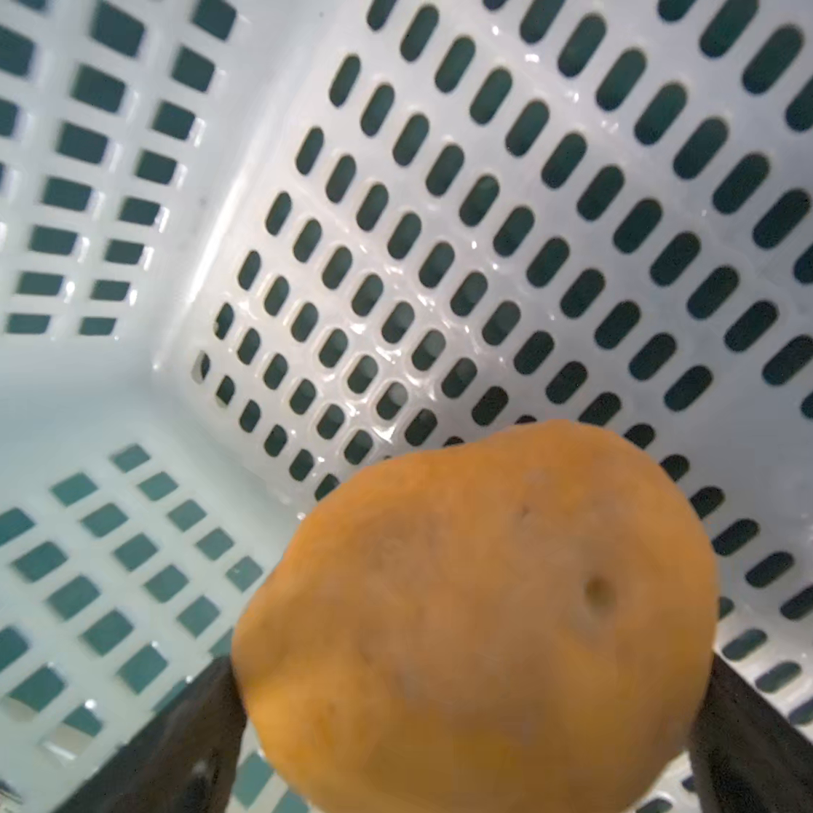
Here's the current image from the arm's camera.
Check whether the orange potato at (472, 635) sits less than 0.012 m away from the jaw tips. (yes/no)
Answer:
No
